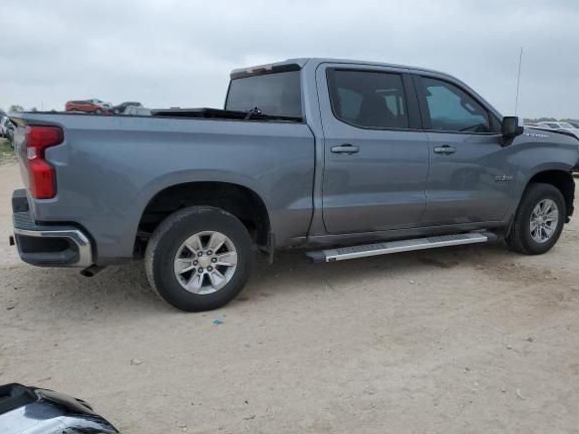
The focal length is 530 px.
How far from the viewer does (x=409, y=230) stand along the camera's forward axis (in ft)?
16.6

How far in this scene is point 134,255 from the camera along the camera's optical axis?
411 centimetres

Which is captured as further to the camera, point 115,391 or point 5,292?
point 5,292

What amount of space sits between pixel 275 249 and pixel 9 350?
206 centimetres

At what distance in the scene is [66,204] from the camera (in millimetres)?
3568

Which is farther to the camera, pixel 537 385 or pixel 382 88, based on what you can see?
pixel 382 88

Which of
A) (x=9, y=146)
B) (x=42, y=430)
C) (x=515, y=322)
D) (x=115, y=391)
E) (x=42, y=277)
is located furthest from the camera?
(x=9, y=146)

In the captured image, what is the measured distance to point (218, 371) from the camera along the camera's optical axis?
127 inches

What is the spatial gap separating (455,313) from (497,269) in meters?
1.50

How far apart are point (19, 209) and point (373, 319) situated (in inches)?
113

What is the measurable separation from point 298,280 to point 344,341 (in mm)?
1428

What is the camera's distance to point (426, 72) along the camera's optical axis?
517 cm

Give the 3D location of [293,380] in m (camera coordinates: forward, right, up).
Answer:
(3.12, 0.02, -0.96)

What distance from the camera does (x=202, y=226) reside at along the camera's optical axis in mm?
3983

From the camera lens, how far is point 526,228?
5.85 metres

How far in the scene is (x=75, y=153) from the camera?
3520mm

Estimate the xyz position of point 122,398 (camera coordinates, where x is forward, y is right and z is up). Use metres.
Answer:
(2.88, -0.91, -0.99)

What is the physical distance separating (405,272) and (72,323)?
3076 millimetres

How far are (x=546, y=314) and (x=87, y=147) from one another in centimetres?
365

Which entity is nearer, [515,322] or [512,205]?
[515,322]

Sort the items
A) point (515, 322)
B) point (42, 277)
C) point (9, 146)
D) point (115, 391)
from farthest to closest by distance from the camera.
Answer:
1. point (9, 146)
2. point (42, 277)
3. point (515, 322)
4. point (115, 391)

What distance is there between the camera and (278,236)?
4377 millimetres

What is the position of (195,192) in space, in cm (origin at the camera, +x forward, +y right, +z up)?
(421, -74, 19)
